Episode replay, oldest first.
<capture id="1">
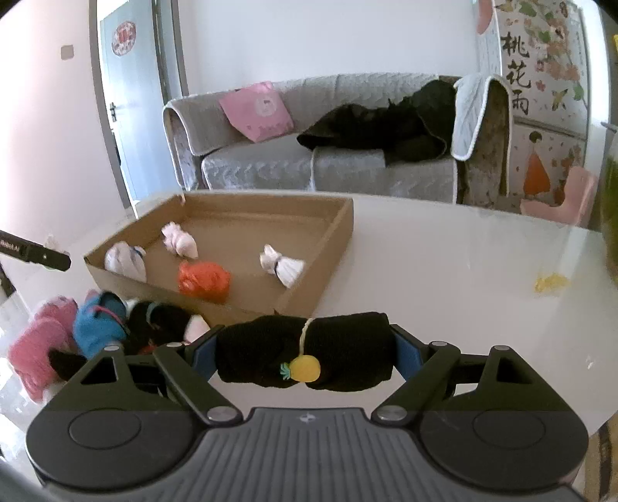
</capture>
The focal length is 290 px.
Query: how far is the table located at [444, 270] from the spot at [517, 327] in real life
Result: About 0.109m
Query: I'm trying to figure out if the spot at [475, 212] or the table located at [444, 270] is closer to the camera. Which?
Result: The table located at [444, 270]
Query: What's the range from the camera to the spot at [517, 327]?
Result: About 0.215m
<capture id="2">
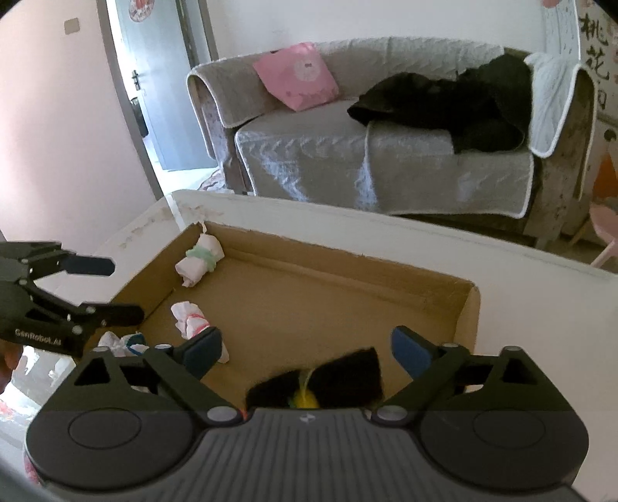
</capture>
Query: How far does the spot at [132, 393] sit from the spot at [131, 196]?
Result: About 1.591m
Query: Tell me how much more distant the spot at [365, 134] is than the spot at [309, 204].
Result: About 0.487m
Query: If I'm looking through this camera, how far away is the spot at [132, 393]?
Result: About 0.056m
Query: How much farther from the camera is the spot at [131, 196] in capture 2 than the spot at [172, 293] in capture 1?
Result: 1.071m
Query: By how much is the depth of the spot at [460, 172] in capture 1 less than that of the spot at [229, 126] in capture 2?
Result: 0.191m
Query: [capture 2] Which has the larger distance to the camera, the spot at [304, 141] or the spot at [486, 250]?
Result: The spot at [304, 141]
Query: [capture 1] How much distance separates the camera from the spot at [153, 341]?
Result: About 0.206m
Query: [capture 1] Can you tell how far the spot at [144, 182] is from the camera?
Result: About 2.198m
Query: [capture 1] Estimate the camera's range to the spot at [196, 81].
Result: About 1.701m
